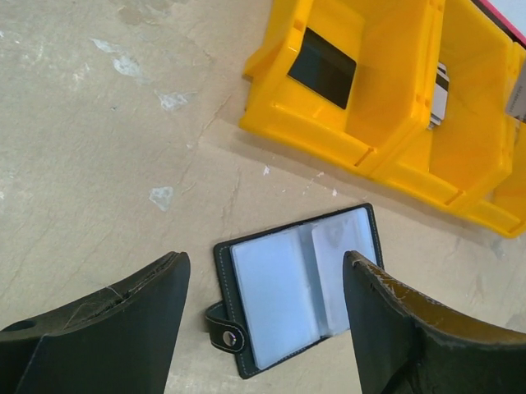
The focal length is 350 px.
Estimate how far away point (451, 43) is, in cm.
35.9
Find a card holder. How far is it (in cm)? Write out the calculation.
Pixel: (279, 312)
Edges: (278, 227), (311, 345)
Apparent size = sqrt((311 - 278)^2 + (345 - 227)^2) = 123 px
Real size: about 10.0 cm
Depth = focal length * real size / apparent size = 350 * 10.0 / 123 = 28.5 cm
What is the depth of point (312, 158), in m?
0.31
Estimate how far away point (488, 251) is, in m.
0.44
